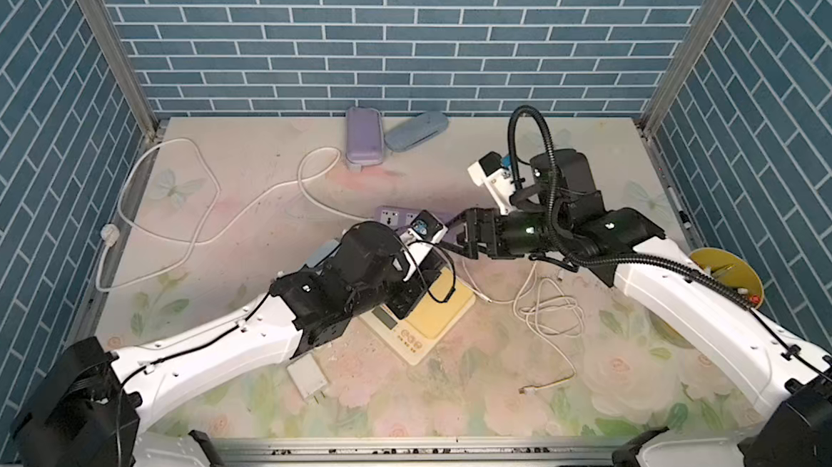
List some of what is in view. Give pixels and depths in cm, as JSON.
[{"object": "beige short cable", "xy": [567, 378], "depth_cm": 86.0}, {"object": "tangled white usb cable", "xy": [553, 312], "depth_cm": 93.1}]
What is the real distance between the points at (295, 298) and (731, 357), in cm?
42.3
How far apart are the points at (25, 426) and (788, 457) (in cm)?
63.0
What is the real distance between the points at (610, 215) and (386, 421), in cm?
47.8
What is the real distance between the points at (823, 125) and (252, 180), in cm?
100.5
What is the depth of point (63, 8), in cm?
94.7
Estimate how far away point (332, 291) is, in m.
0.618
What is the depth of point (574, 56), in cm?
113.1
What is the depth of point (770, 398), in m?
0.436
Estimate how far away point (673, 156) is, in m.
1.191
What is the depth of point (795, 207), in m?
0.842
